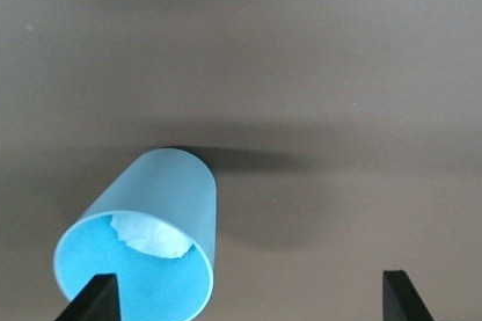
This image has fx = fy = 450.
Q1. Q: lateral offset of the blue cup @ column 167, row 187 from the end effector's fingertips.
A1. left: 1.8 in

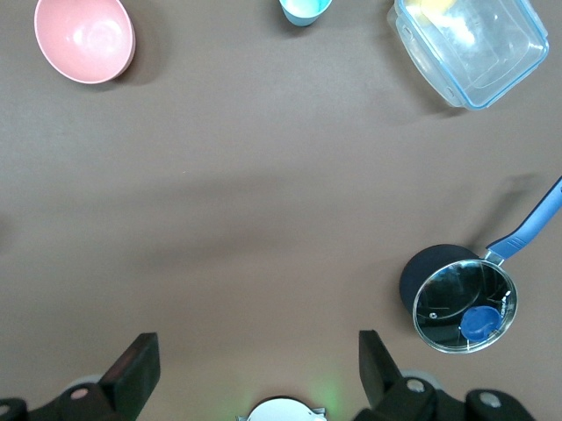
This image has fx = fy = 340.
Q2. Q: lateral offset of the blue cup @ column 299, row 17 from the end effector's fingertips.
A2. right: 1.5 in

